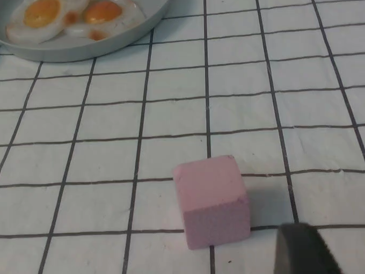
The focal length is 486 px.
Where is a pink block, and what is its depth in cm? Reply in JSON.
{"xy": [211, 200], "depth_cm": 24.7}
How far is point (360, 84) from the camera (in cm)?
34.6
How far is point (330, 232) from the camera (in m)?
0.27
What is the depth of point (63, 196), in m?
0.32
